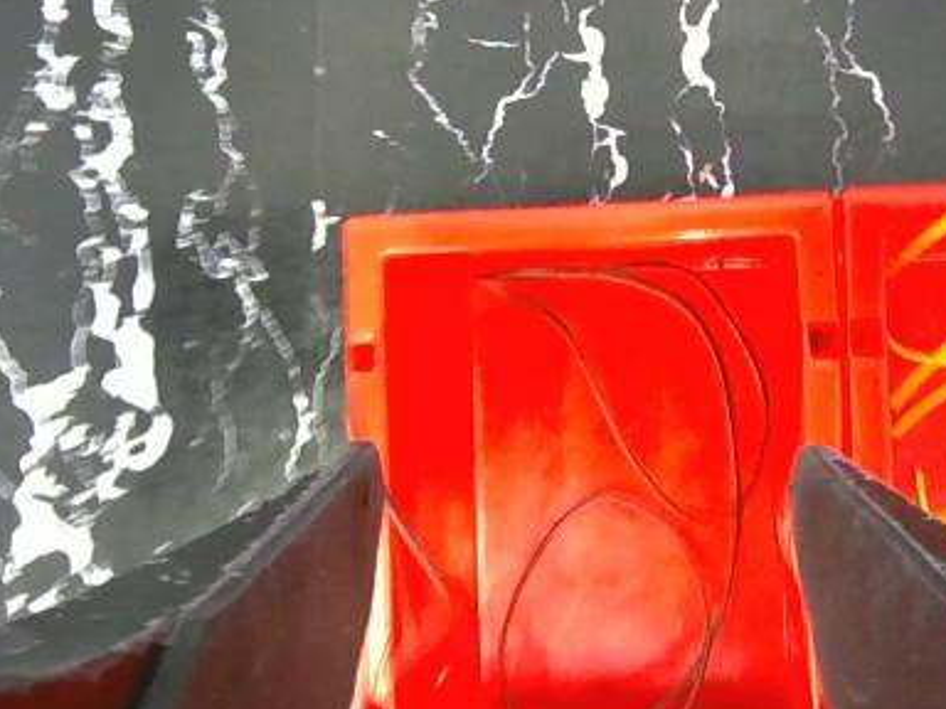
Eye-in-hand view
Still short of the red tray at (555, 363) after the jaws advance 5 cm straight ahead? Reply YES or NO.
YES
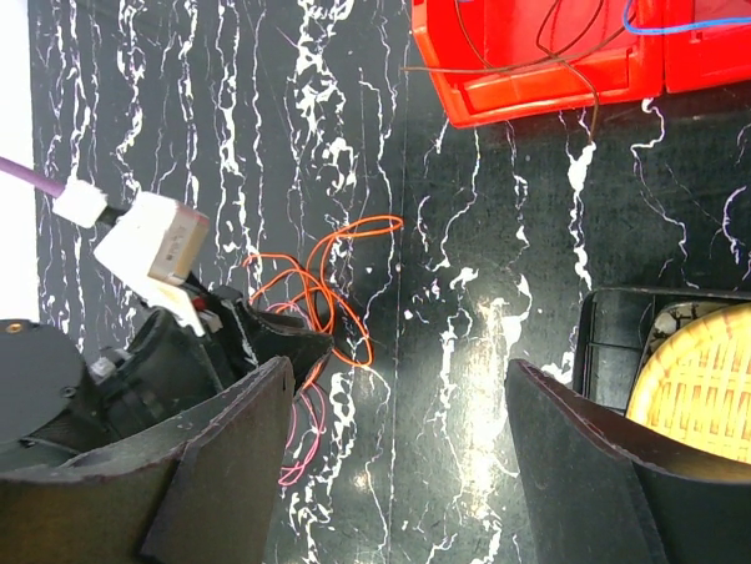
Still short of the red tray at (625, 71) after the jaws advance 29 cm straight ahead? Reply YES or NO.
NO
